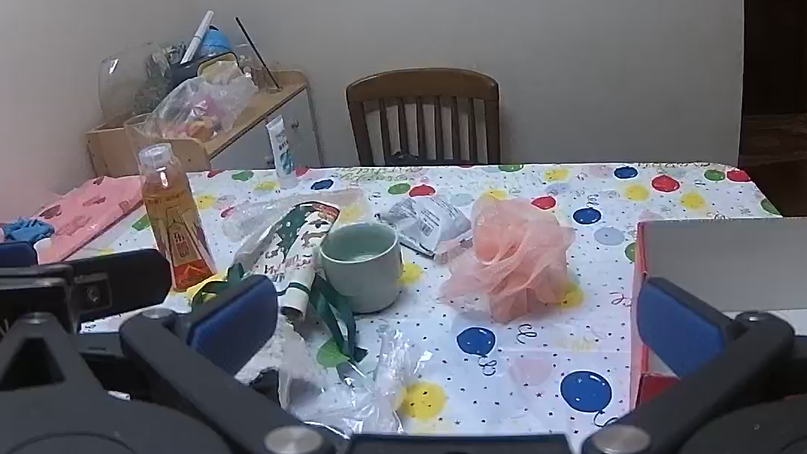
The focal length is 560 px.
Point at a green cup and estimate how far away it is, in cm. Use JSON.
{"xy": [366, 264], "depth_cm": 54.5}
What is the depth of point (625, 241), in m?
0.66
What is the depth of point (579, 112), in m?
1.54
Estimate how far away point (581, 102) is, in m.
1.53
